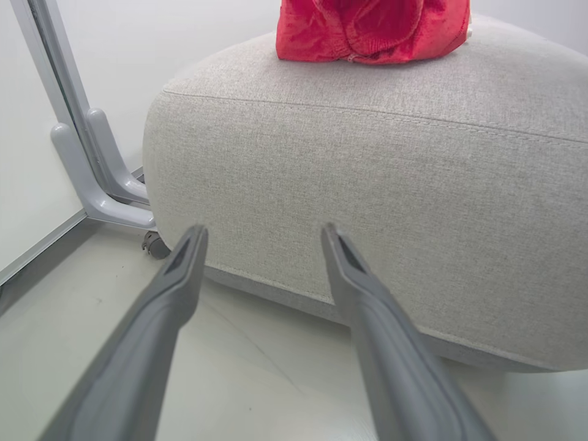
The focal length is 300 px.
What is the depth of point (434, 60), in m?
0.27
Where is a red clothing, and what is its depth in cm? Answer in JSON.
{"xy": [370, 30], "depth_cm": 25.0}
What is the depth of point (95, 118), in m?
0.55
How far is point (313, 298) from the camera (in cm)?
35.6
